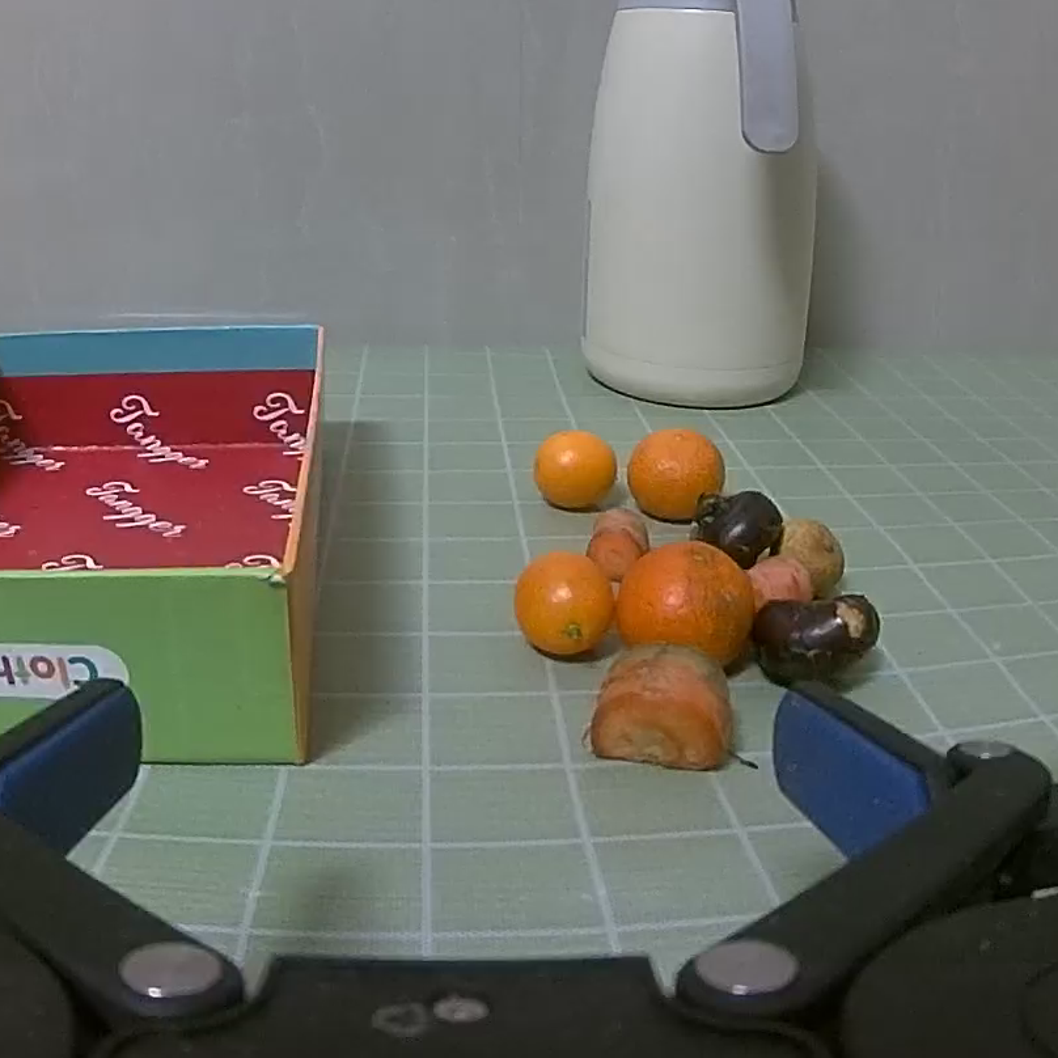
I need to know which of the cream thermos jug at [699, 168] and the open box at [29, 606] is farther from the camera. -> The cream thermos jug, it's more distant.
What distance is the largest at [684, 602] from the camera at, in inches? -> I'd say 10.7 in.
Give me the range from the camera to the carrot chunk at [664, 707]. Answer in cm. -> 23.3 cm.
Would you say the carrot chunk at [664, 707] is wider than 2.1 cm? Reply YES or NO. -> YES
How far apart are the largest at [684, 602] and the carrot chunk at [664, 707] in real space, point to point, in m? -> About 0.046 m, straight-line.
